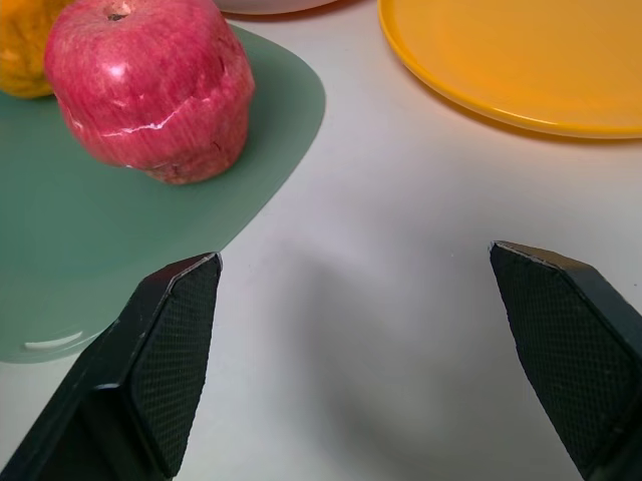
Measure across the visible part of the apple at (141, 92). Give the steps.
Actual size ≈ 6.9 cm
Endpoints: (54, 92), (253, 92)
Apparent size = 253 - 54 = 199 px
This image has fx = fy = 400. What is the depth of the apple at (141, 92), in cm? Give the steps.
Depth = focal length × actual size / apparent size = 400 × 6.9 / 199 = 13.9 cm
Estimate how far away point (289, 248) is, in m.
0.161
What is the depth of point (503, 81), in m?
0.189
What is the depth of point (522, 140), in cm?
17.5
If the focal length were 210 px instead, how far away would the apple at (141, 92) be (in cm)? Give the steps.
Depth = focal length × actual size / apparent size = 210 × 6.9 / 199 = 7.3 cm
